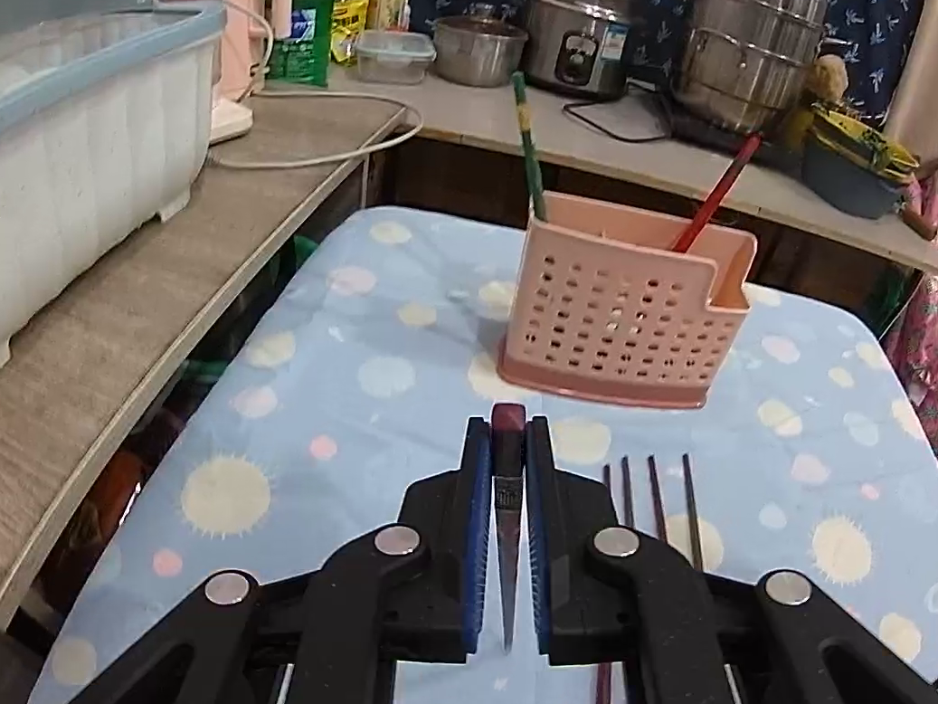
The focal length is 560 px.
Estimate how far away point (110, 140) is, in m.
0.309
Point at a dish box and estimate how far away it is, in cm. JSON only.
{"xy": [90, 102], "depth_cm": 27.2}
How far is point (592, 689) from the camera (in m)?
0.253
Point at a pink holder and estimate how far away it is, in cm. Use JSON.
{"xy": [613, 318], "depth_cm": 40.9}
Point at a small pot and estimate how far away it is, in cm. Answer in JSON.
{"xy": [478, 49], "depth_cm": 97.6}
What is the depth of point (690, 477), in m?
0.391
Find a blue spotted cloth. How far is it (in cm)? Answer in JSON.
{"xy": [357, 385], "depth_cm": 41.9}
